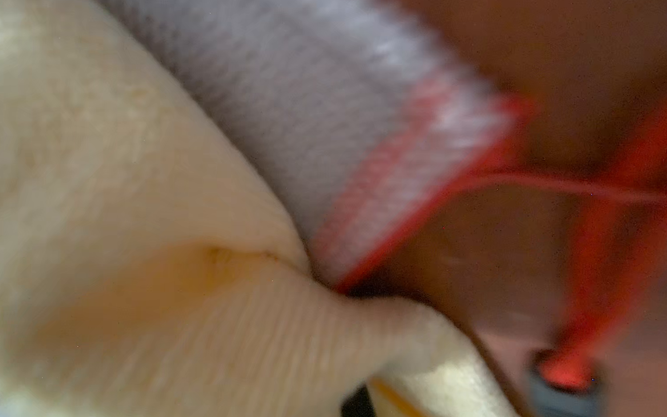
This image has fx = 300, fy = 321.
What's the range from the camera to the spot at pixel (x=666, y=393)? Close to 0.064 m.
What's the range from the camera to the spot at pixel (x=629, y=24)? Close to 0.031 m.
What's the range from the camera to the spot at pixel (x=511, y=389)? Close to 0.085 m.
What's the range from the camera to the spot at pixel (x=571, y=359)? Close to 0.068 m.
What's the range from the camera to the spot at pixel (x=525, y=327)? Close to 0.067 m.
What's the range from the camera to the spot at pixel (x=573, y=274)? Close to 0.054 m.
